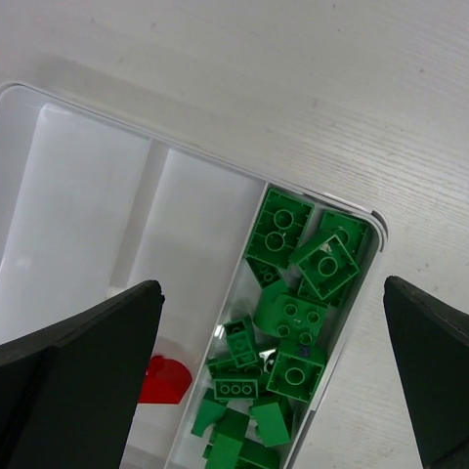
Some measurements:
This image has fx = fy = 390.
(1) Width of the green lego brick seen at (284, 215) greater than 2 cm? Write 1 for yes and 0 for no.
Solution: 1
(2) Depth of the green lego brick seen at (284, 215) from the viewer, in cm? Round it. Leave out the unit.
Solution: 26
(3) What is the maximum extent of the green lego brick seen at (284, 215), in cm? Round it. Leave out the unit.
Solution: 5
